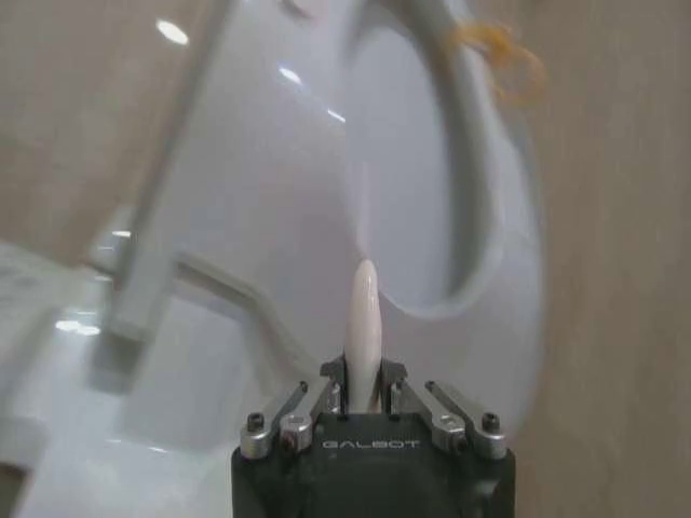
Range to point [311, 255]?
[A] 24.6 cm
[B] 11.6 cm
A
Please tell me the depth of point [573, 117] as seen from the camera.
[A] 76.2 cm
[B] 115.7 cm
A
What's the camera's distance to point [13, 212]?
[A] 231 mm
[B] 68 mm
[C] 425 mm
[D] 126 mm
C
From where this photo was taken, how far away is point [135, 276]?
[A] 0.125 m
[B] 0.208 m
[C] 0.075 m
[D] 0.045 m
B
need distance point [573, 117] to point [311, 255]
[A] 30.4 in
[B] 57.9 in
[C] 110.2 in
A
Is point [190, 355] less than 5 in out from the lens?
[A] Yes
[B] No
B
